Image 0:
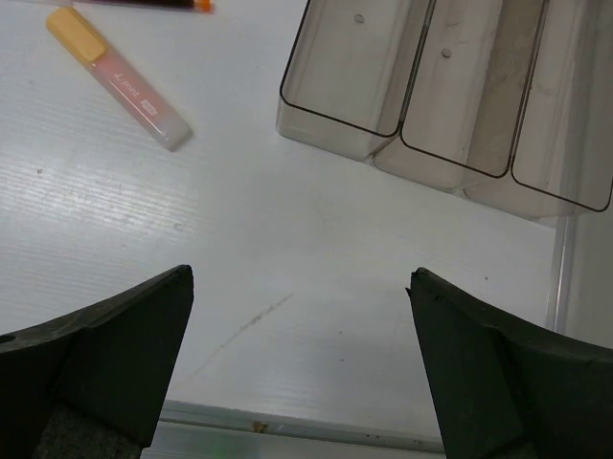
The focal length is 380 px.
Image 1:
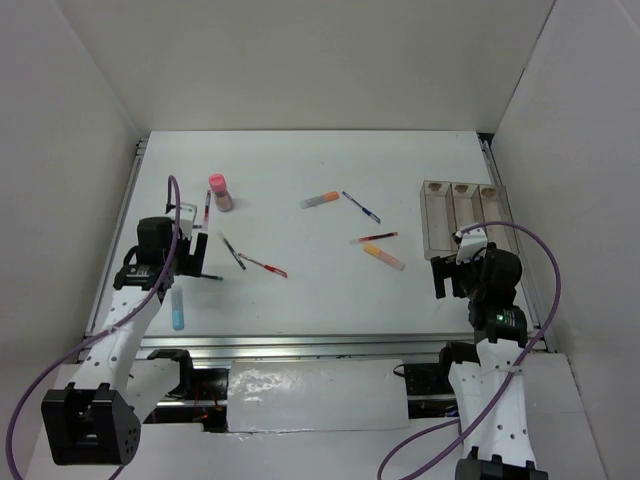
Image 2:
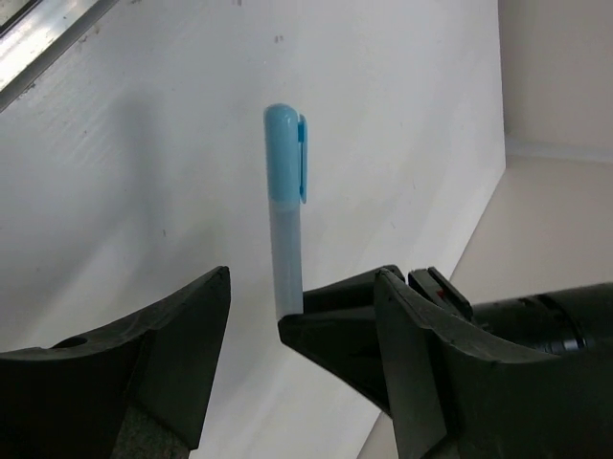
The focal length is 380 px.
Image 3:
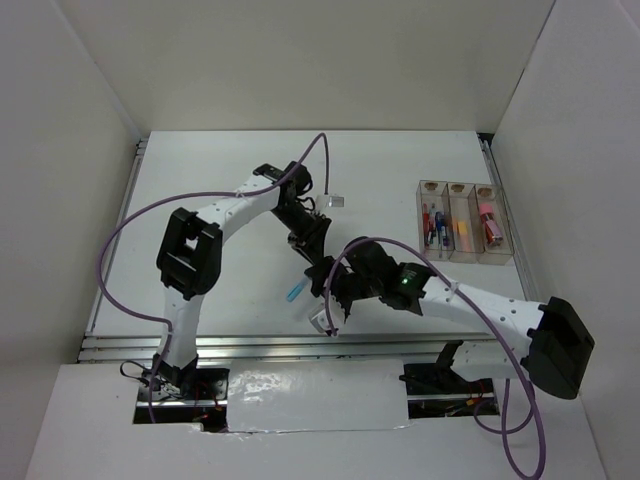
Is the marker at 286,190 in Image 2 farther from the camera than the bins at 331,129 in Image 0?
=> no
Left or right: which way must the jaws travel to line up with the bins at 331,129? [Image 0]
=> right
